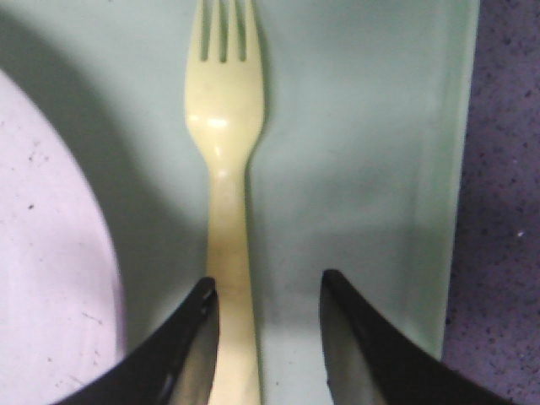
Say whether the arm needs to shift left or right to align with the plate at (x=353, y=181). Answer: Right
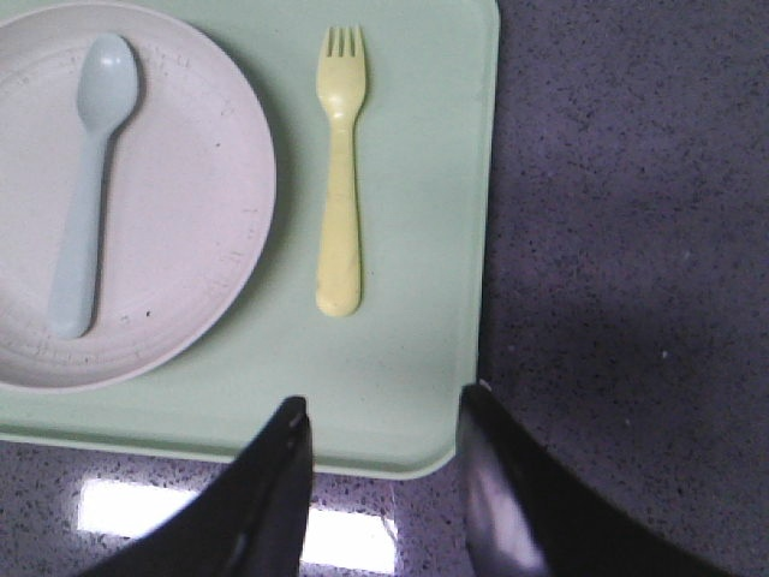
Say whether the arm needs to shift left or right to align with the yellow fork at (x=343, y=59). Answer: Left
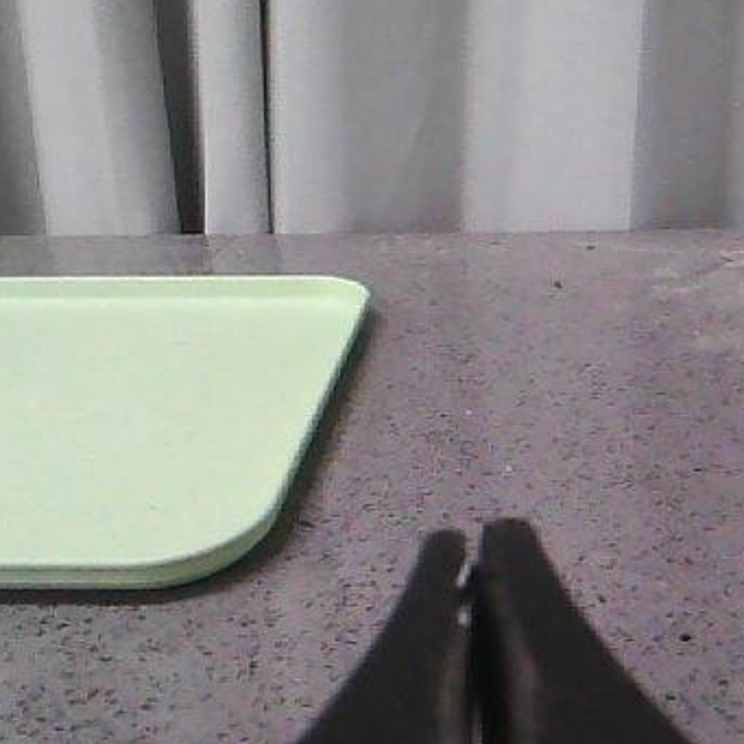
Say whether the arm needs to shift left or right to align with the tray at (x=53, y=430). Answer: Left
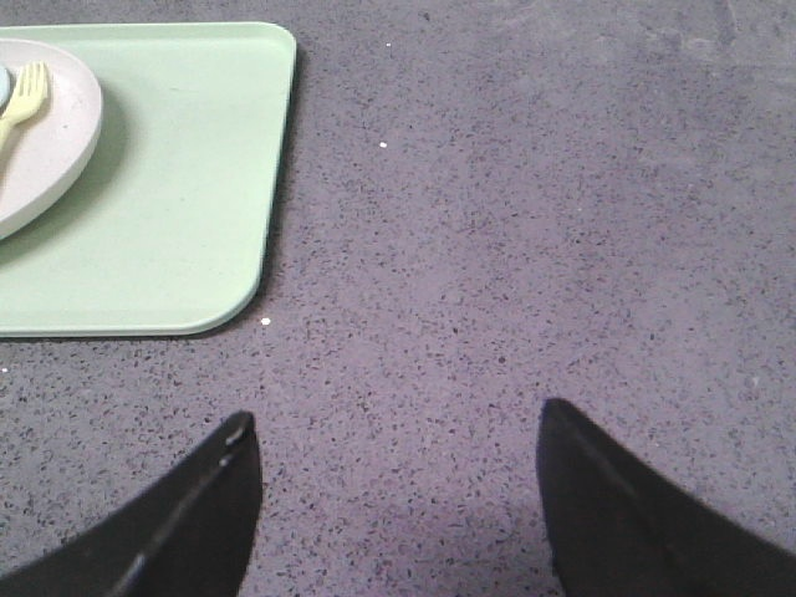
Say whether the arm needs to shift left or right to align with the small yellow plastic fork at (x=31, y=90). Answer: Left
